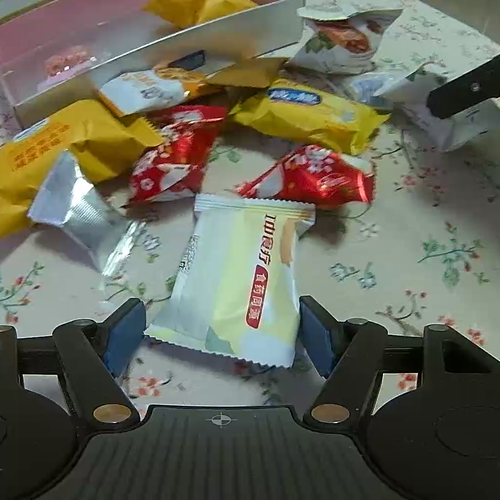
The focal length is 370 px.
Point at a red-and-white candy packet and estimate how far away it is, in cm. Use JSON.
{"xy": [316, 176], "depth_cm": 17.2}
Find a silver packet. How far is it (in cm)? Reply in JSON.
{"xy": [67, 202], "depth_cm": 17.0}
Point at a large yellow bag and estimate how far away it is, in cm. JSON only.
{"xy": [106, 144], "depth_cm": 18.6}
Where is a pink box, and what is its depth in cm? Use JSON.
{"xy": [101, 18], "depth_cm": 36.4}
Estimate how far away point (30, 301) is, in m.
0.17
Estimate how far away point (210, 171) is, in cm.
21.9
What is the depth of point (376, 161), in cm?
21.6
